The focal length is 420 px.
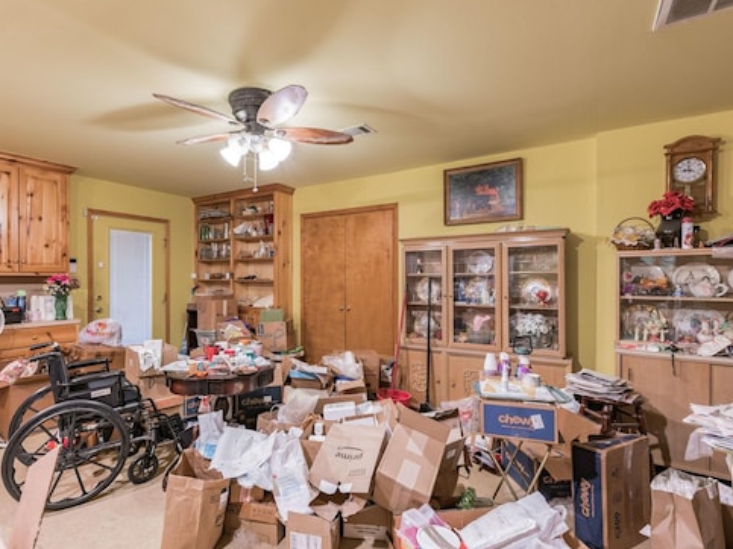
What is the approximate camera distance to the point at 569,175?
3713mm

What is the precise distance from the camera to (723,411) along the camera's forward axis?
1.96m

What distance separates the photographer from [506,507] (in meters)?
1.77

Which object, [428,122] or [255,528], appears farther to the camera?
[428,122]

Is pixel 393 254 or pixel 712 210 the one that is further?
pixel 393 254

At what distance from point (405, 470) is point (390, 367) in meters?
2.23

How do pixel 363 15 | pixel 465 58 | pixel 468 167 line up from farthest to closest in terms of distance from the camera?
1. pixel 468 167
2. pixel 465 58
3. pixel 363 15

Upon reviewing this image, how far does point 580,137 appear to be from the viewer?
359 cm

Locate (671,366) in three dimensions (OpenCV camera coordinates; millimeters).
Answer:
(2011, 615, 2957)

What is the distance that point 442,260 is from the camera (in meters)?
4.00

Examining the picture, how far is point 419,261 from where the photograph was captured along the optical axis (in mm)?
4277

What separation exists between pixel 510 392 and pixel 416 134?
2.16m

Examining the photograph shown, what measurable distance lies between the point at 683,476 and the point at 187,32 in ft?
10.3

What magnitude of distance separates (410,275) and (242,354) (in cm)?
205

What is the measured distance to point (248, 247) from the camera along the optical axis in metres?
5.33

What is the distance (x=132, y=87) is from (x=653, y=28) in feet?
8.90

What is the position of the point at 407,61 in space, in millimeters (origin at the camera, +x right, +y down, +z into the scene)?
(205, -1126, 2244)

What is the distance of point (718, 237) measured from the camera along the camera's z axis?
3123mm

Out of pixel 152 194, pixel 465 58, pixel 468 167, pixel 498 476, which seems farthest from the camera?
pixel 152 194

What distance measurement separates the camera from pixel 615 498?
214 cm

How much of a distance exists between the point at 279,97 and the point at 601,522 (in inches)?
100

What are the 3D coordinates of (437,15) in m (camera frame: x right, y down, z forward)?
(0.30, -1.14, 1.89)

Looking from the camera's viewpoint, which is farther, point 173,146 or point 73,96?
point 173,146
